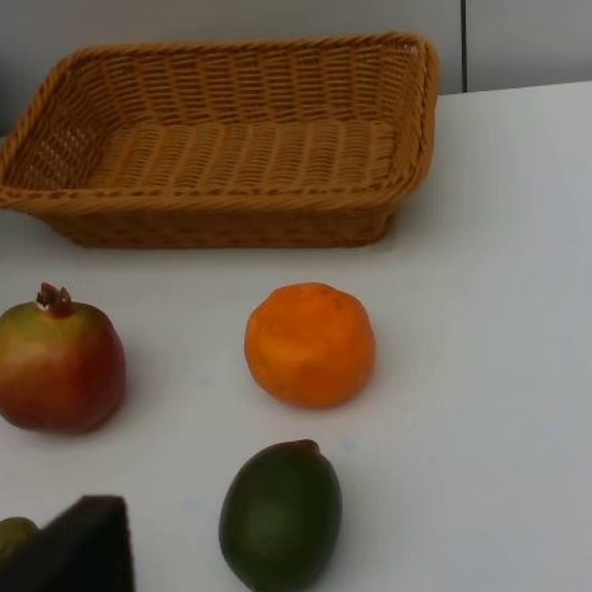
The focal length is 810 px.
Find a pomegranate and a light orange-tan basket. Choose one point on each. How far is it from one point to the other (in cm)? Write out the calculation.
Pomegranate: pixel (53, 352), depth: about 42.4 cm
Light orange-tan basket: pixel (255, 141), depth: about 65.3 cm
Difference across the image: about 17.9 cm
Depth difference = 65.3 - 42.4 = 22.9 cm
Straight-line distance = sqrt(difference across the image^2 + depth difference^2) = sqrt(17.9^2 + 22.9^2) = 29.1 cm
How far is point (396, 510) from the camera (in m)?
0.417
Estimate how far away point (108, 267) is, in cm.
57.0
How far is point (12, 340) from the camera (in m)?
0.424
